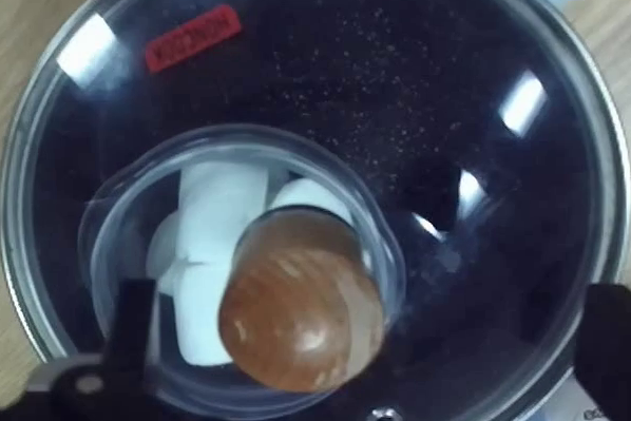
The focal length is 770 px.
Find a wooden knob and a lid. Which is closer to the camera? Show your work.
Wooden knob: pixel (302, 310), depth ≈ 15.0 cm
Lid: pixel (326, 41), depth ≈ 18.7 cm
Depths: 15.0 < 18.7
Answer: wooden knob
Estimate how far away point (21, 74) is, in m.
0.28
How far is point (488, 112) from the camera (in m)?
0.18
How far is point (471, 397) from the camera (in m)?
0.21
